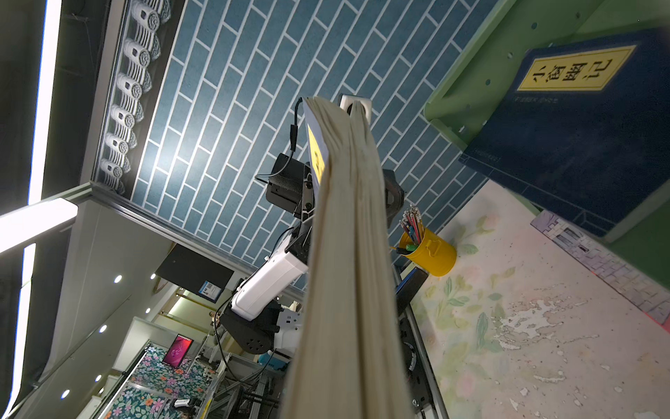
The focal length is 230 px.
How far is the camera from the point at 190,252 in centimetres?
85.9

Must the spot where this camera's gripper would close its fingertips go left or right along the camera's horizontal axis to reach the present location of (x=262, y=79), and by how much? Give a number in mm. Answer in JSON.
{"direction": "left", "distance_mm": 190}

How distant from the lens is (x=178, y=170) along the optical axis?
678 mm

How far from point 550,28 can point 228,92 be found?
61.9 cm

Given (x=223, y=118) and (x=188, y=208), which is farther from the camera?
(x=188, y=208)

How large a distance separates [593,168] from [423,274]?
0.535 m

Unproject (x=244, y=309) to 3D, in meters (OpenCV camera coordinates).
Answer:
(-0.171, 0.150, 0.421)

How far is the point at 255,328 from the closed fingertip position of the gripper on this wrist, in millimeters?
406

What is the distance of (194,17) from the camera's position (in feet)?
1.734

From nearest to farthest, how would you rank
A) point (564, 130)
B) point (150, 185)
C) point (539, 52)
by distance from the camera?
point (564, 130) → point (539, 52) → point (150, 185)

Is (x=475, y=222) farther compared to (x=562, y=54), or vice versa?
(x=475, y=222)

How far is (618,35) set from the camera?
0.182 m

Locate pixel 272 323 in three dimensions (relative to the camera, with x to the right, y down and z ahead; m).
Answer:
(-0.136, 0.195, 0.472)

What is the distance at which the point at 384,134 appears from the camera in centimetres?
64.5

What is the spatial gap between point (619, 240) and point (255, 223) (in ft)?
2.478

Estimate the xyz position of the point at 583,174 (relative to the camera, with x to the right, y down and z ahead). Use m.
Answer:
(0.172, -0.030, 0.167)

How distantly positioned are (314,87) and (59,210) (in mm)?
673

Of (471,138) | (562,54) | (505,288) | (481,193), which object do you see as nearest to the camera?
(562,54)

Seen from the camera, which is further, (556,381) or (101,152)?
(101,152)

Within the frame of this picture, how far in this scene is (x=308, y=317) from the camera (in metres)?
0.064

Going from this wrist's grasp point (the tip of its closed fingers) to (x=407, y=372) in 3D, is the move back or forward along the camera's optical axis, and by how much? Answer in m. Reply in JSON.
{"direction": "back", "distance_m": 0.018}

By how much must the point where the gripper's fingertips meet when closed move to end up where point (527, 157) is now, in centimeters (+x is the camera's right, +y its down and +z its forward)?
(17.2, -10.3, 12.1)

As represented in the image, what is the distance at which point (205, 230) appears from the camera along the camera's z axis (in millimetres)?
767

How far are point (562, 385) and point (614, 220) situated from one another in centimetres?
32.7

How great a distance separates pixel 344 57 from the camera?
567mm

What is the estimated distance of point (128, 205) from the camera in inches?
27.97

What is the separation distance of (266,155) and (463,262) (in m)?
0.582
